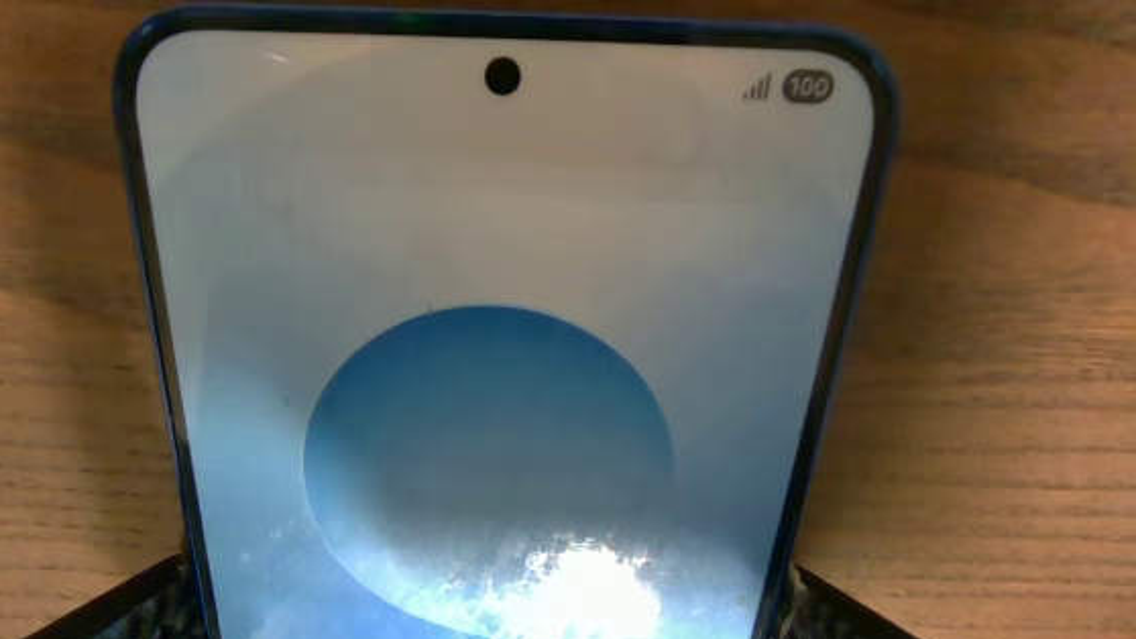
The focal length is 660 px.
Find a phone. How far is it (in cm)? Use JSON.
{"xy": [505, 222], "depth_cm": 6.8}
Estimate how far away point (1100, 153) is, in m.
0.07
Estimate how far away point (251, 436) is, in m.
0.08
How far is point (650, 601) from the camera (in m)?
0.09
